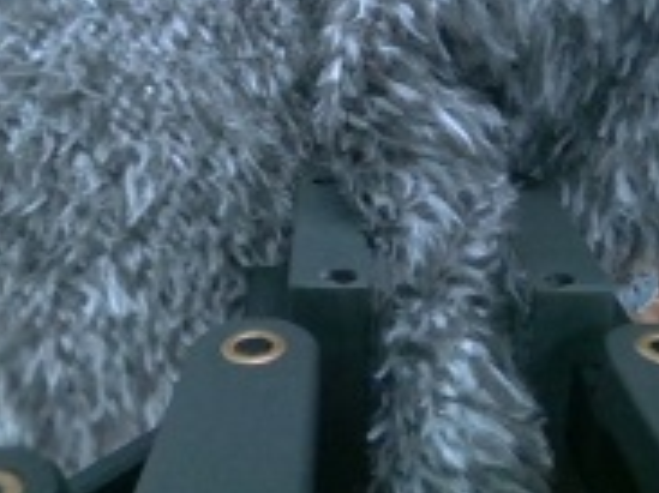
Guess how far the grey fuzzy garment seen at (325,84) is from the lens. Approximately 99 mm
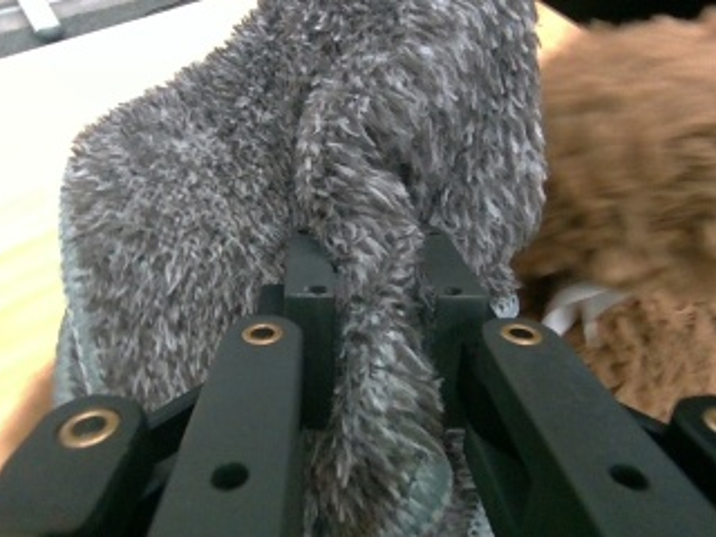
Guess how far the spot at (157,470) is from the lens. Approximately 65 mm
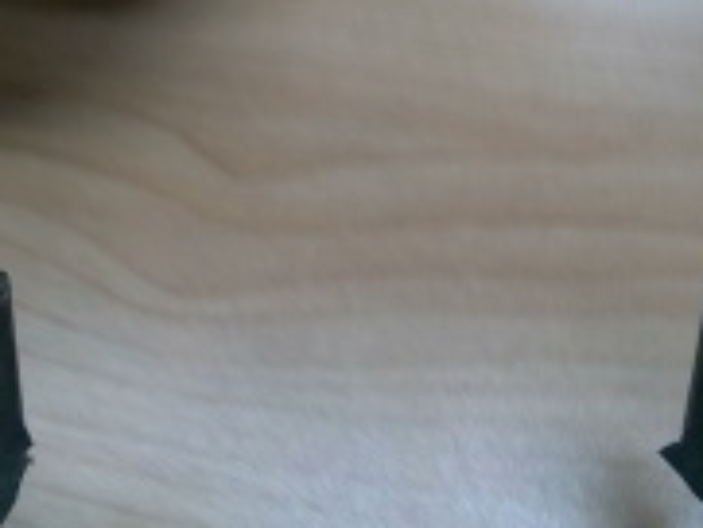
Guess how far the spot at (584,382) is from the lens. Approximately 124 mm
